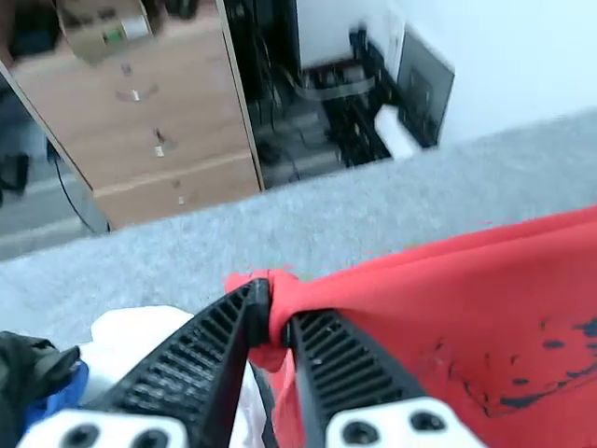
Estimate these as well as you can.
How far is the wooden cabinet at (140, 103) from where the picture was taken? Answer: It's 1182 millimeters away.
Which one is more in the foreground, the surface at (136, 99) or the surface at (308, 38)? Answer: That would be the surface at (136, 99).
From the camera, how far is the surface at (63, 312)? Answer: Its depth is about 517 millimeters.
